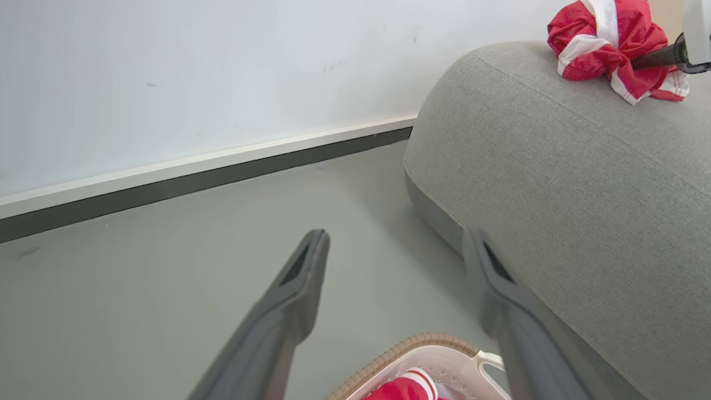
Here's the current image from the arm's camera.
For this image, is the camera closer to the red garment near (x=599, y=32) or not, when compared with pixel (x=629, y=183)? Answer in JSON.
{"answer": false}
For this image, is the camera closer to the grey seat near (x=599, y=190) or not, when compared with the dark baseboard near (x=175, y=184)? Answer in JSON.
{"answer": true}
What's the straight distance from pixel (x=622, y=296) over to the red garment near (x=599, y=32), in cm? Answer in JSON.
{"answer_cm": 32.0}
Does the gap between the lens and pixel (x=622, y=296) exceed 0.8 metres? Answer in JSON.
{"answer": false}
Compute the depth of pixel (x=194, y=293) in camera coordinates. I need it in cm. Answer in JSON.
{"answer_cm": 45.8}
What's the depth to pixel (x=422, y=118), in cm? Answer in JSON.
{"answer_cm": 52.6}
